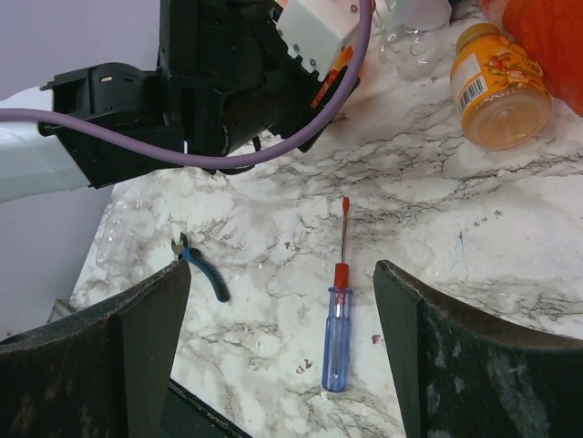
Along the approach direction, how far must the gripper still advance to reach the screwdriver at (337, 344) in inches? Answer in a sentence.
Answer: The approach-axis offset between the TCP and the screwdriver is 1.8 inches.
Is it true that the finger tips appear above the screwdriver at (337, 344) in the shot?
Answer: Yes.
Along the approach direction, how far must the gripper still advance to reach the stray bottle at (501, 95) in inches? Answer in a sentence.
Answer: The approach-axis offset between the TCP and the stray bottle at (501, 95) is 6.3 inches.
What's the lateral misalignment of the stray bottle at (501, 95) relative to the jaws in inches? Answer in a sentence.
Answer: The lateral shift required before the jaws line up with the stray bottle at (501, 95) is 6.4 inches to the right.
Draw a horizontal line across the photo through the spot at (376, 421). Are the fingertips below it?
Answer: No.
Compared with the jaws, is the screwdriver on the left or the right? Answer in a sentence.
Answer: To line up with the screwdriver, the gripper must shift right.
